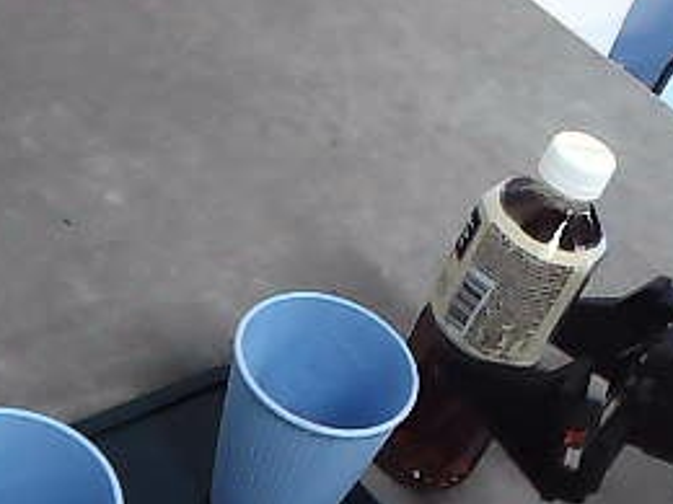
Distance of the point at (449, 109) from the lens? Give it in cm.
94.2 cm
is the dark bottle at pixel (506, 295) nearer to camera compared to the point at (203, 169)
yes
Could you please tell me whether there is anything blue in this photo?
Yes, there is.
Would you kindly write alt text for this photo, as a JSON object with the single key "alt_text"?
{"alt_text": "A dark bottle with a white cap and a cream label beside a black gripper, with two blue cups nearby on a grey surface."}
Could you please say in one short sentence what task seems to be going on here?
A black gripper seems to be grasping or handling a bottle near some cups.
